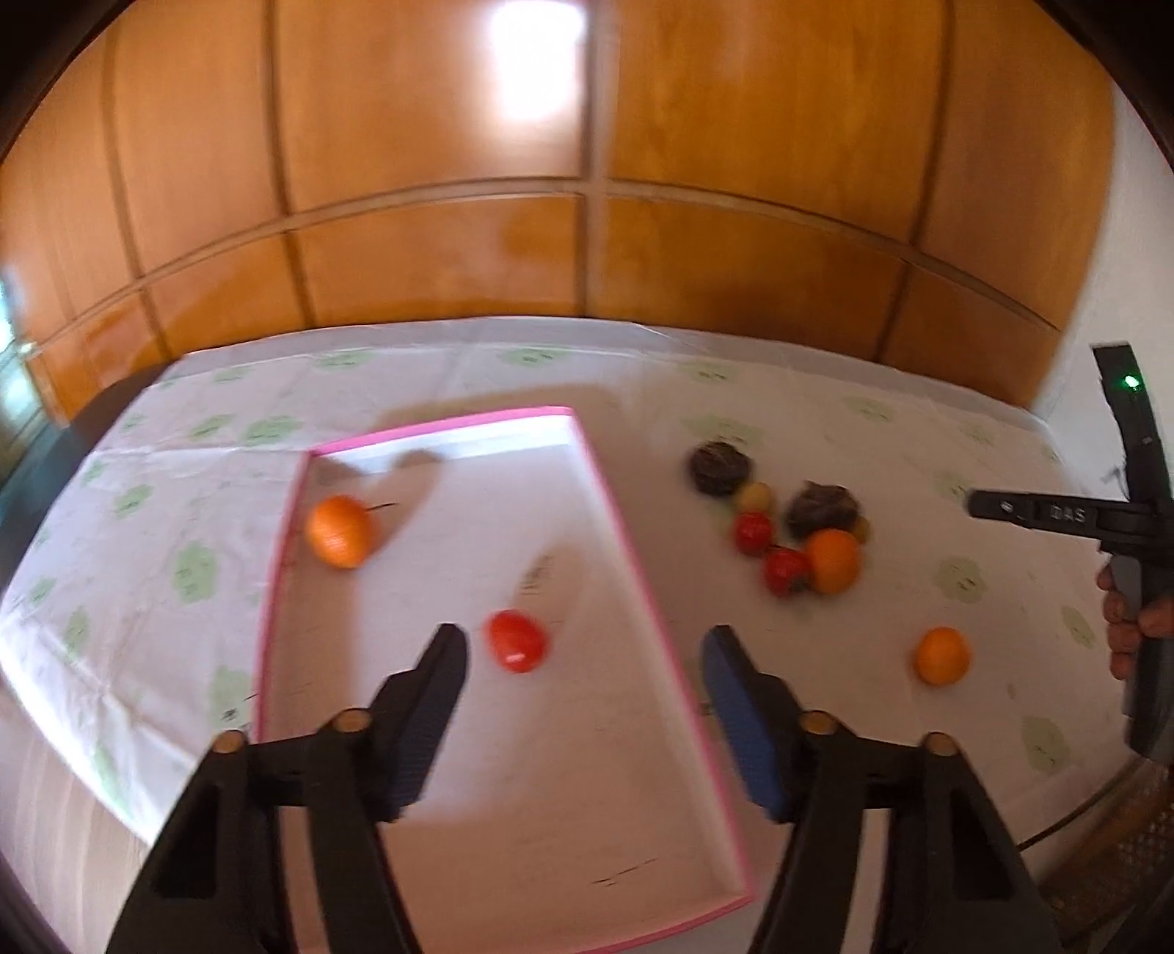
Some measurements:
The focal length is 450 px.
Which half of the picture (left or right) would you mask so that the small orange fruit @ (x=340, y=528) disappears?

left

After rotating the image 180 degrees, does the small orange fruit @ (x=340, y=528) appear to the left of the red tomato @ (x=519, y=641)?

no

